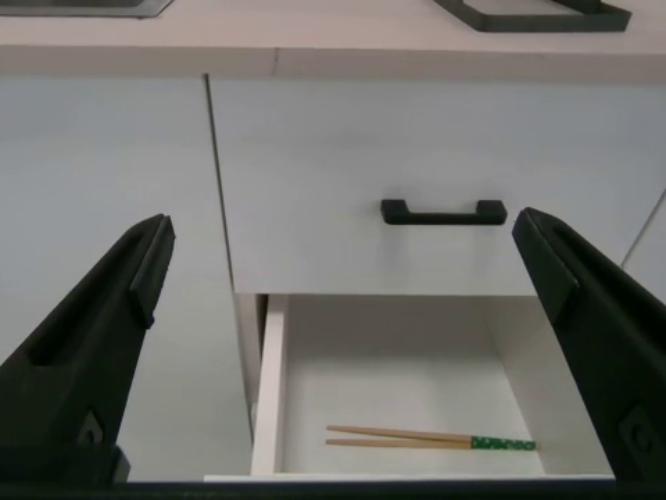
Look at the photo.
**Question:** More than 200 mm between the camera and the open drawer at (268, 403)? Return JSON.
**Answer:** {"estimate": true}

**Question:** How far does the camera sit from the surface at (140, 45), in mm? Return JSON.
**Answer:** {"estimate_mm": 287}

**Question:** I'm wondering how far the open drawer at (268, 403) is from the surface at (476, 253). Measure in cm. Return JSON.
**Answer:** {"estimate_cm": 23.0}

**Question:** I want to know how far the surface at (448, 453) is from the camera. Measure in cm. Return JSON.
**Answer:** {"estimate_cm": 50.6}

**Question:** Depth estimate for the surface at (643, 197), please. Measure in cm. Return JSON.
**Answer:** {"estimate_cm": 39.8}

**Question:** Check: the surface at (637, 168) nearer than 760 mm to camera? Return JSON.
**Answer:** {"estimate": true}

